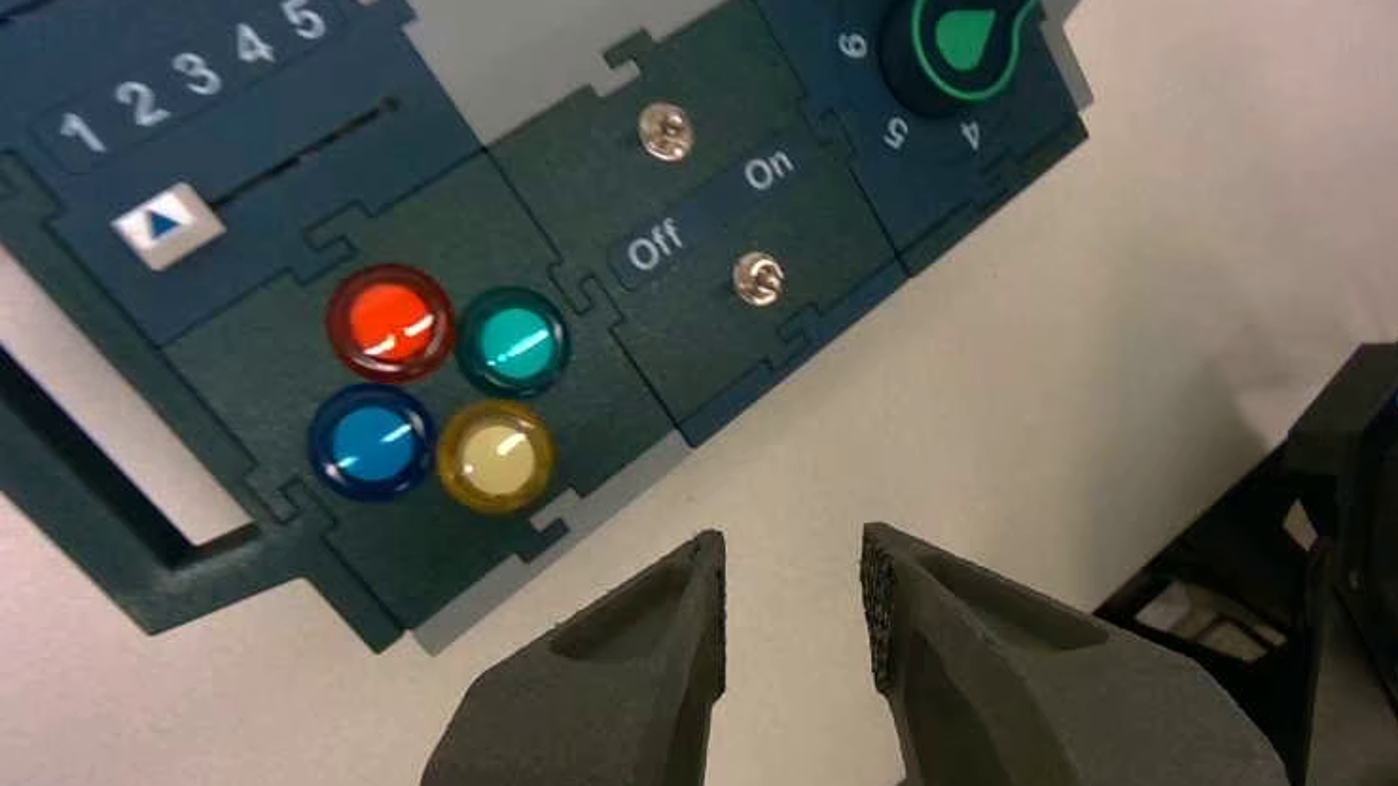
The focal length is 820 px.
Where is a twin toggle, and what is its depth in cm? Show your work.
Location: (663, 133)
Edge pixels: (666, 101), (666, 161)
Size in pixels = 161 - 101 = 60 px
Physical size ≈ 1.8 cm
Depth = focal length × physical size / size in pixels = 820 × 1.8 / 60 = 24.6 cm
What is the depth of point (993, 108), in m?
0.298
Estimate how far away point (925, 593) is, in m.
0.108
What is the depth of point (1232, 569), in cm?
49.6
